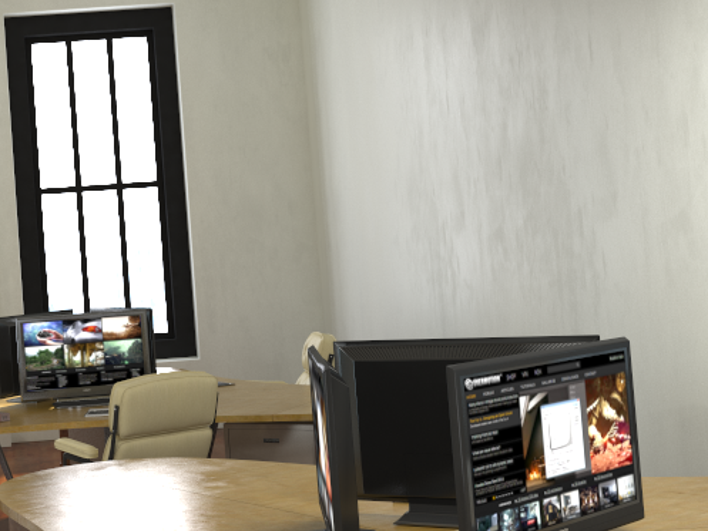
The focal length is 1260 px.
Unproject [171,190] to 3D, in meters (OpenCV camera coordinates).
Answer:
(-1.68, -0.70, 11.81)

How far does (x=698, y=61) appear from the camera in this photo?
5.46m

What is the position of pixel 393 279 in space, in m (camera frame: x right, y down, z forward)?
(0.27, 0.10, 9.70)

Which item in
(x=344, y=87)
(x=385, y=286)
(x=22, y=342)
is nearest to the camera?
(x=22, y=342)

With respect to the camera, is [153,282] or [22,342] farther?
[153,282]

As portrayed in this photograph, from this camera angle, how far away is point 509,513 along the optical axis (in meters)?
3.34

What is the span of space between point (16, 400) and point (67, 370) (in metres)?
0.57

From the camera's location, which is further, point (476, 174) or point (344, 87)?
point (344, 87)

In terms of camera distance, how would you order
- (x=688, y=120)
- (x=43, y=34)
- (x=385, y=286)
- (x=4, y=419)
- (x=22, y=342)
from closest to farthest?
(x=688, y=120) → (x=4, y=419) → (x=22, y=342) → (x=385, y=286) → (x=43, y=34)

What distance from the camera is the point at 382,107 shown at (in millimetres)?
9630

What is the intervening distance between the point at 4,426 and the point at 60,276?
1242cm

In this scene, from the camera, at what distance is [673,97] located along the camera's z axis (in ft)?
18.6

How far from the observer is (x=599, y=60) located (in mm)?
6271

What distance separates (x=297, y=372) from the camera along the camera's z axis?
1191 cm

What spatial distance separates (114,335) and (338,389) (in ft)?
14.7

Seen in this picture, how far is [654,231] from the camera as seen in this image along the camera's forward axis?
233 inches

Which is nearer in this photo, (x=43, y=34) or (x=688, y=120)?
(x=688, y=120)

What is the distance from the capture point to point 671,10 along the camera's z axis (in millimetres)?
5619

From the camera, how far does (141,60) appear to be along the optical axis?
1957 cm

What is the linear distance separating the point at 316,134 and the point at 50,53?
8557mm

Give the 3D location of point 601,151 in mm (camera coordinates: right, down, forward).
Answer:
(1115, -537, 6325)

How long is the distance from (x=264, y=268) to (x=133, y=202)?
8105 millimetres

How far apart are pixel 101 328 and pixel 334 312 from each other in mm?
4177
